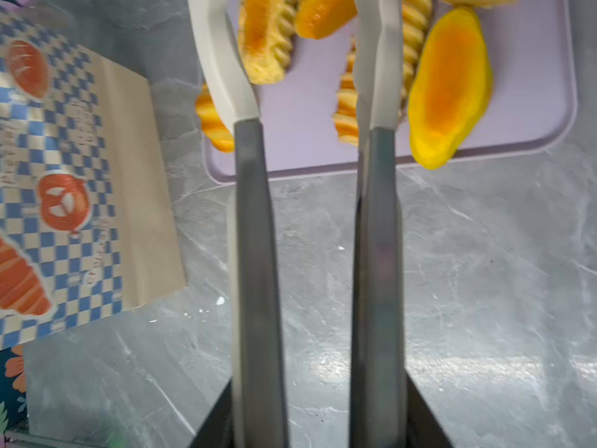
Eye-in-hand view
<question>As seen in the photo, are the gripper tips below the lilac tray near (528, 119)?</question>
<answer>Yes</answer>
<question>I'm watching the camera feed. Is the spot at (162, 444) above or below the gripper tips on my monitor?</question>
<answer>Below</answer>
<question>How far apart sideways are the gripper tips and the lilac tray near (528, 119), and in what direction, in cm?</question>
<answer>Right: 17.9cm</answer>
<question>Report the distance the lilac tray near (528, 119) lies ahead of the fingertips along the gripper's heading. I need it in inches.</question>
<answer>About 8.5in</answer>
